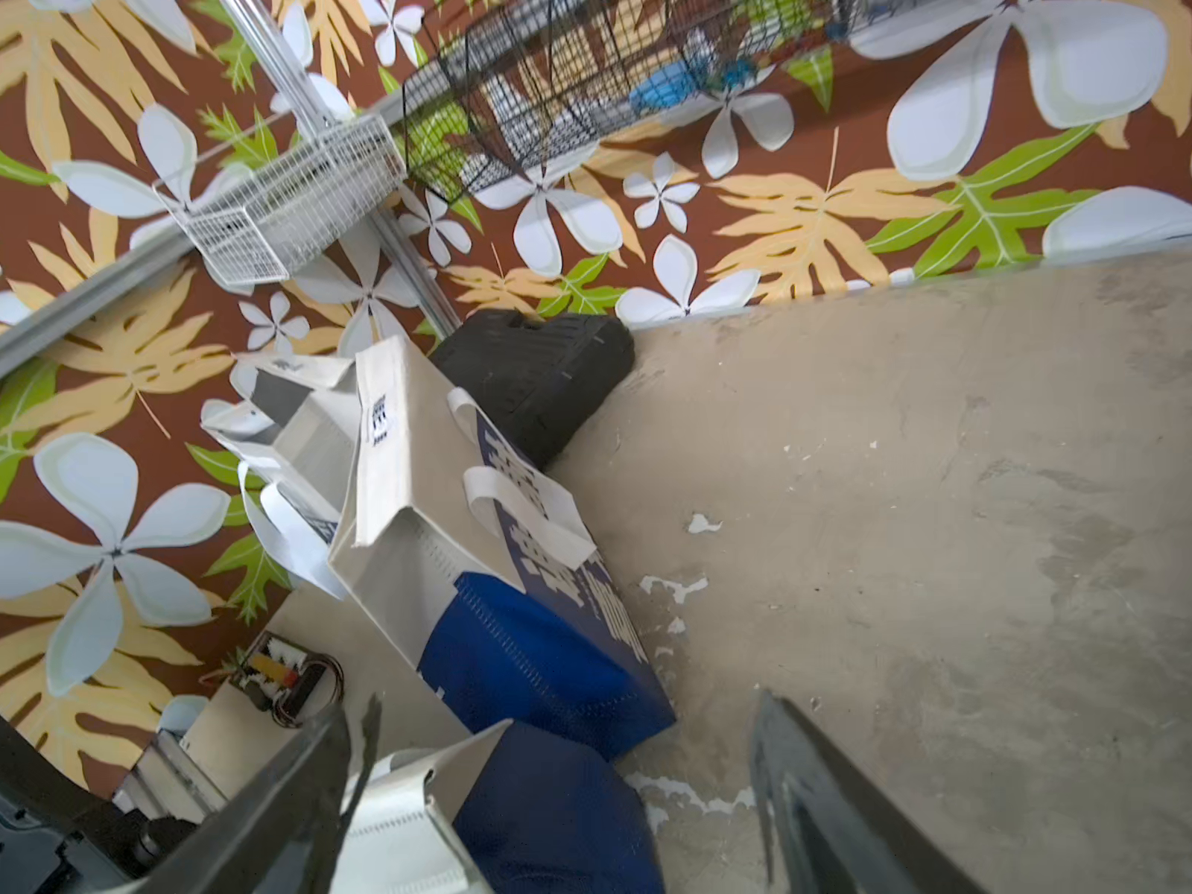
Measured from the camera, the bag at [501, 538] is 0.276 metres away.
